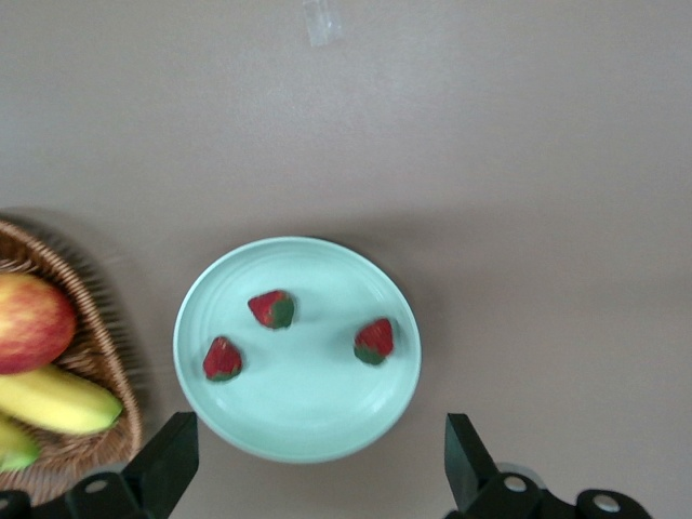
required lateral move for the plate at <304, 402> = left
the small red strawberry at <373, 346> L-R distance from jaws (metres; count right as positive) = 0.029
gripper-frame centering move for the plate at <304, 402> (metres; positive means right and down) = [-0.030, 0.079]
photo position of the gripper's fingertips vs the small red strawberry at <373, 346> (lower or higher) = lower
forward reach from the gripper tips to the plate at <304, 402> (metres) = 0.202
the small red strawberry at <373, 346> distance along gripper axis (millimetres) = 170
